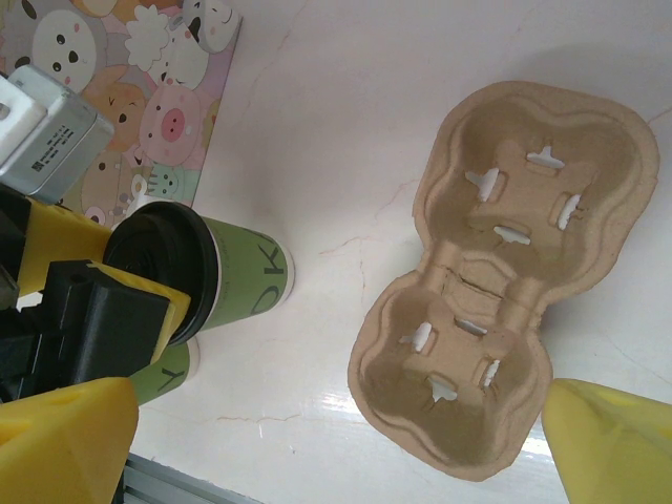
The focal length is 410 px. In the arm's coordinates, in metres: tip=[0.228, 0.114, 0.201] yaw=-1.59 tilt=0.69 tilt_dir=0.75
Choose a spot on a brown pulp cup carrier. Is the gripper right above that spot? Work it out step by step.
Brown pulp cup carrier: at (504, 295)
Where the gripper would land: (474, 317)
Offset right in the image ≈ 0.015 m
Offset up in the image ≈ 0.012 m
Image right, in the arm's axes = (cos(yaw), sin(yaw)) = (cos(-1.59), sin(-1.59)) = (-0.019, -1.000)
Image up, in the arm's axes = (-sin(yaw), cos(yaw)) = (1.000, -0.019)
Move = offset right × image right + offset up × image up = 0.015 × (-0.019, -1.000) + 0.012 × (1.000, -0.019) = (0.012, -0.015) m
Goal = tip + move = (0.228, 0.114) + (0.012, -0.015) = (0.240, 0.099) m
Distance to move = √(0.012² + (-0.015)²) = 0.019 m
Lined up (within 0.02 m)? 0.019 < 0.02, so yes
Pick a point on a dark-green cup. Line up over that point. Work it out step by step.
Dark-green cup: at (239, 281)
Where the gripper would land: (474, 317)
Offset right in the image ≈ -0.134 m
Offset up in the image ≈ 0.015 m
Image right, in the arm's axes = (cos(yaw), sin(yaw)) = (cos(-1.59), sin(-1.59)) = (-0.019, -1.000)
Image up, in the arm's axes = (-sin(yaw), cos(yaw)) = (1.000, -0.019)
Move = offset right × image right + offset up × image up = -0.134 × (-0.019, -1.000) + 0.015 × (1.000, -0.019) = (0.018, 0.134) m
Goal = tip + move = (0.228, 0.114) + (0.018, 0.134) = (0.246, 0.248) m
Distance to move = √(0.018² + 0.134²) = 0.135 m
Lined up already (within 0.02 m)? 0.135 ≥ 0.02, so no
